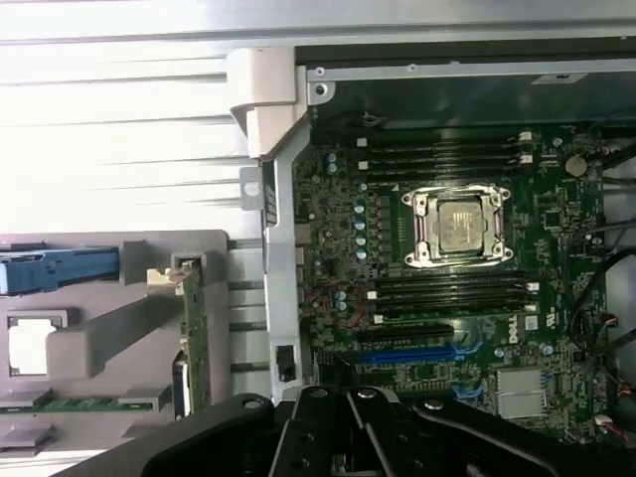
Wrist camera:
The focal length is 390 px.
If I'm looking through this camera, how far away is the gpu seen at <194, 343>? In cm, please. Its depth is about 30.3cm.
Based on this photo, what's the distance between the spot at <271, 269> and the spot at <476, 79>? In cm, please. 15.6cm
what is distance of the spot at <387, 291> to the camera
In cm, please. 35.7cm, roughly.
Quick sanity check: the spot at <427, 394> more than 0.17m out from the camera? Yep.
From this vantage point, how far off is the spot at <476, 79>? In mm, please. About 219mm.
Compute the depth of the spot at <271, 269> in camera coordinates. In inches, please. It's about 8.2in away.
